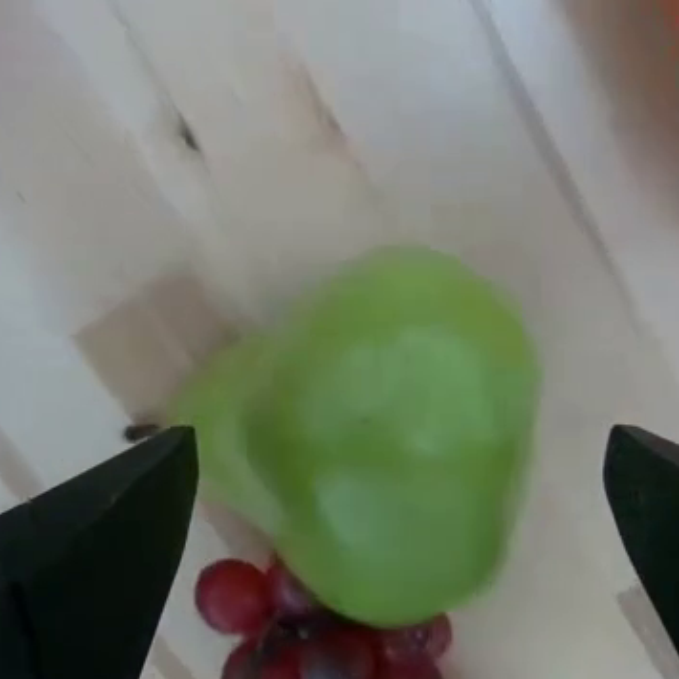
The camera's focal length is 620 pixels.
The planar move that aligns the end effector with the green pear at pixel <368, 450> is 6 millimeters left and 1 millimeter up.
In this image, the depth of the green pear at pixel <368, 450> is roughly 107 millimeters.
